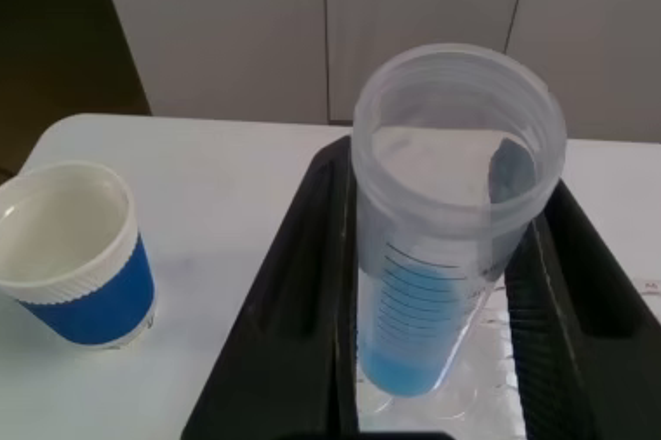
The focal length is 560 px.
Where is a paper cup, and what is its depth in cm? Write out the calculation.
Pixel: (54, 249)
Edge pixels: (34, 169), (77, 343)
Size in pixels = sqrt((77 - 34)**2 + (343 - 169)**2) = 179 px
Actual size ~ 9.7 cm
Distance = focal length * actual size / size in pixels = 560 * 9.7 / 179 = 30.3 cm
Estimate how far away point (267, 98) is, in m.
1.28
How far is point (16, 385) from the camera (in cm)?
31.1
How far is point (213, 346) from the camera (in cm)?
32.9
